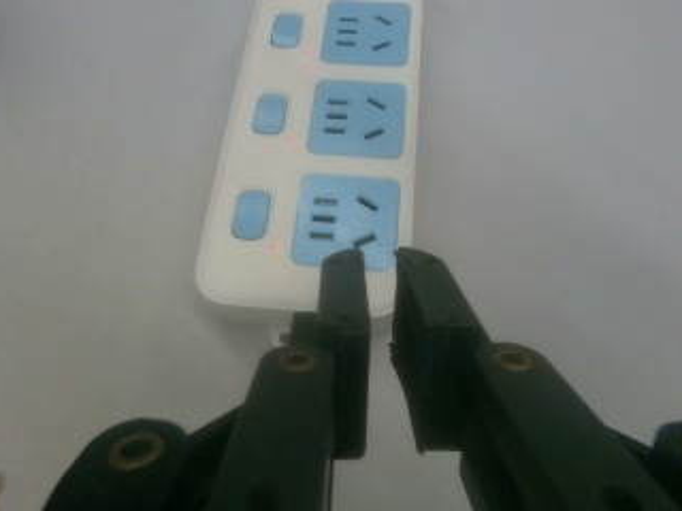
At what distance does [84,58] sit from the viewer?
0.224 metres

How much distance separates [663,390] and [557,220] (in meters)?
0.072

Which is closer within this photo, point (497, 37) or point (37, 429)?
point (37, 429)

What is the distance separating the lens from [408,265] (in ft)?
0.313

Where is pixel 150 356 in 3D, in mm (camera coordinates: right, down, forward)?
(-71, 38, 171)

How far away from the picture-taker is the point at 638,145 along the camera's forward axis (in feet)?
0.654

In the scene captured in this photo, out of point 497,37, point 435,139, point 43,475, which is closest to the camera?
point 43,475

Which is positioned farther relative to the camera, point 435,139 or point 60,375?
point 435,139

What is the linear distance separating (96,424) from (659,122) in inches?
10.22

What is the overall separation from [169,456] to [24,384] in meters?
0.152

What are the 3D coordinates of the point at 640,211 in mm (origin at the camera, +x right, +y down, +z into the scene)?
(122, -18, 188)

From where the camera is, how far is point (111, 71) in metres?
0.221

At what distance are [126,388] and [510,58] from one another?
0.218 m

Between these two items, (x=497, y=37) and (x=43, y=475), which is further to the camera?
(x=497, y=37)

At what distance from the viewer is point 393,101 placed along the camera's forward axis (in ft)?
0.573

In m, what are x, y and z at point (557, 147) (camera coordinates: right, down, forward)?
(0.094, -0.047, 0.200)

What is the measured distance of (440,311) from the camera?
0.256ft

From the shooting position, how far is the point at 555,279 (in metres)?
0.179

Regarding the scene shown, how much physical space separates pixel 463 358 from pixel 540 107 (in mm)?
172

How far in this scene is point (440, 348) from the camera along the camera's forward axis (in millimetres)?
75

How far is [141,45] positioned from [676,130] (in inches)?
9.89

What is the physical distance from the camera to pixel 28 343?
174mm

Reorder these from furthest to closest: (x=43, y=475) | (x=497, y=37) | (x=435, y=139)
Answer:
(x=497, y=37)
(x=435, y=139)
(x=43, y=475)
